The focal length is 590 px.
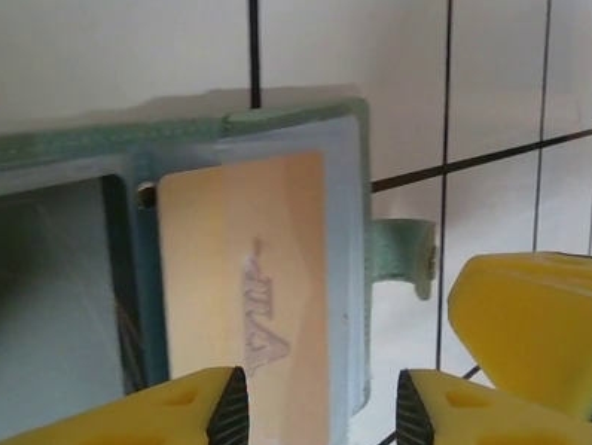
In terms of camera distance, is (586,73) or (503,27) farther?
(586,73)

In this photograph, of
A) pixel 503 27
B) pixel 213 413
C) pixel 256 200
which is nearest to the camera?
pixel 213 413

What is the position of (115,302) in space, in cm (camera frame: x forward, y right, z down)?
(11.8, -3.6, 1.6)

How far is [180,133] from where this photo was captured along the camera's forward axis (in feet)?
0.424

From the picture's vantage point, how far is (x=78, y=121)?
0.117 m

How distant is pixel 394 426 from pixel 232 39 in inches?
6.32

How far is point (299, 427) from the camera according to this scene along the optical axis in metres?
0.167

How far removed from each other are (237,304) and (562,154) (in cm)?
25.4

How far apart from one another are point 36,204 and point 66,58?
1.19 inches

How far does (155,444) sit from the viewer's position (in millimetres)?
72

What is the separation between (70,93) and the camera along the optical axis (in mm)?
115

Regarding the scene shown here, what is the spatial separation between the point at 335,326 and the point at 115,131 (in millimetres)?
86

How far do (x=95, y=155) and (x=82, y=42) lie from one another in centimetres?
2.3

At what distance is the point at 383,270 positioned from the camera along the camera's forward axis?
0.610 feet

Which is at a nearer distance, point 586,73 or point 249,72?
point 249,72

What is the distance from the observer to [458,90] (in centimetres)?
22.7

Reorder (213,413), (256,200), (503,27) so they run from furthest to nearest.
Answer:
(503,27)
(256,200)
(213,413)

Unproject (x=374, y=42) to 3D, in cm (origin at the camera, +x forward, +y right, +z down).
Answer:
(18.3, 2.5, -5.7)

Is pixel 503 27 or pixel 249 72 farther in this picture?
pixel 503 27

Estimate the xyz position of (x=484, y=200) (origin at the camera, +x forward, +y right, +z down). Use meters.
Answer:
(0.259, 0.084, -0.010)

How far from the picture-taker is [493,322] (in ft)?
0.426

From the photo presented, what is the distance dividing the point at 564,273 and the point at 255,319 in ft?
0.246

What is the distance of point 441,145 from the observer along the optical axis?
0.224 metres
